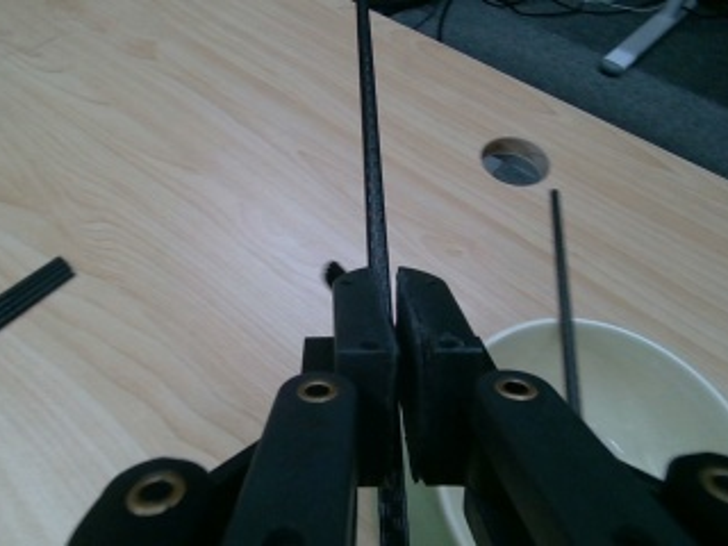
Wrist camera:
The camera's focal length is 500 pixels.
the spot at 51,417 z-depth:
9.8 in
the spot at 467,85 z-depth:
16.1 in
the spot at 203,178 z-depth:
13.5 in
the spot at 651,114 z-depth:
54.7 in
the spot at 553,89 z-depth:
56.5 in
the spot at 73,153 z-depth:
13.9 in
